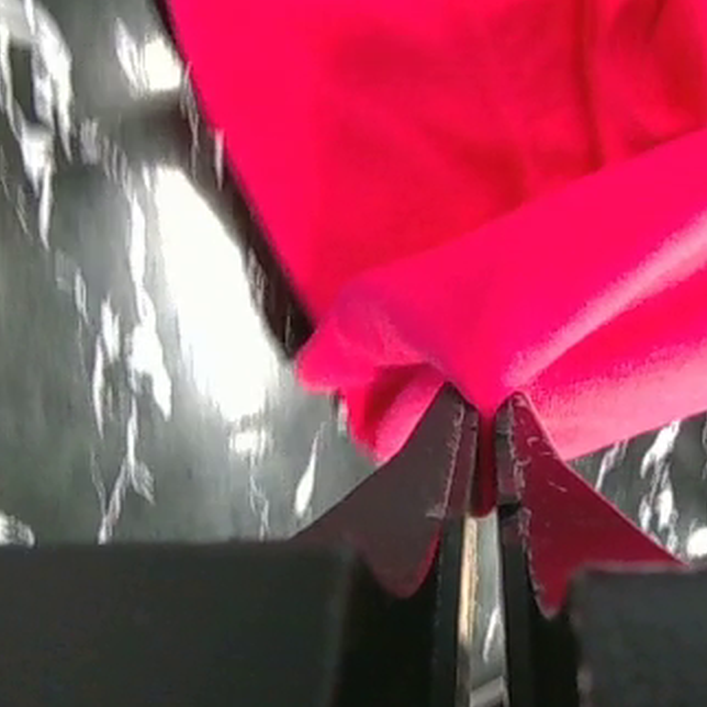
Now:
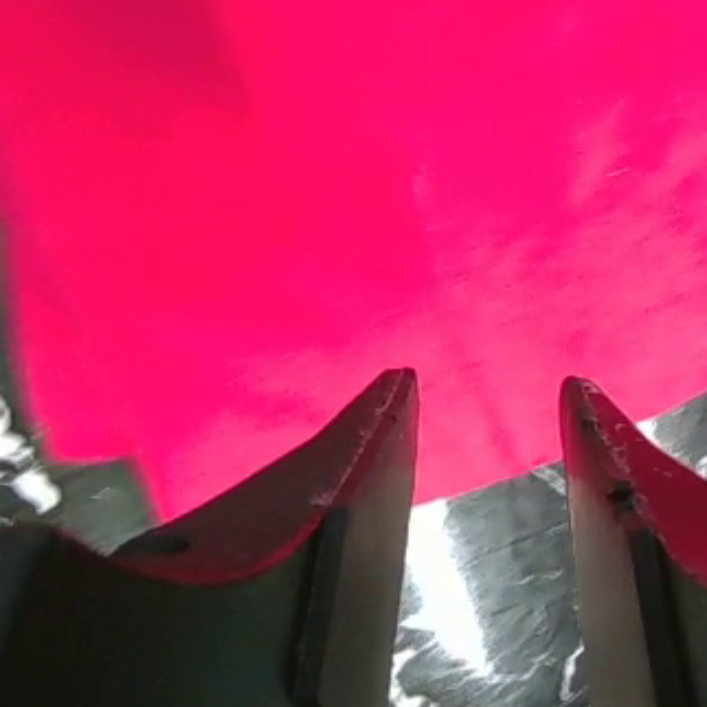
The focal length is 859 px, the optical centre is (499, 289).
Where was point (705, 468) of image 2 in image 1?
[605, 466]
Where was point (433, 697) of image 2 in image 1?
hidden
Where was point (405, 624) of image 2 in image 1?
hidden
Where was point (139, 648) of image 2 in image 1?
on the gripper
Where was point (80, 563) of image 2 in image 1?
on the gripper
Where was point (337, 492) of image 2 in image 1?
on the gripper
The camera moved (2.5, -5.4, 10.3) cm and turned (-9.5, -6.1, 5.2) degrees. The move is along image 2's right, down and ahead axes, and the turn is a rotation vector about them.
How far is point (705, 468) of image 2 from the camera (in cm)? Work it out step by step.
In image 1: (605, 466)
Lens distortion: small
Without the rotation = (605, 466) rotated by (9.5, 6.1, -5.2) degrees = (706, 309)
Parallax in y = 309 - 468 = -159 px
Pixels from centre = 309 - 289 = 20 px
Depth = (focal length * move down - pixels from centre * move ahead) / parallax = (859 * (-5.4) - 20 * 10.3) / (-159) = (-4638.6 - 206) / (-159) = -4844.6 / (-159) = 30.5 cm
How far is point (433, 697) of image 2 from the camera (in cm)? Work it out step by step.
In image 1: hidden, so can't triangulate
Depth ~ 28.5 cm
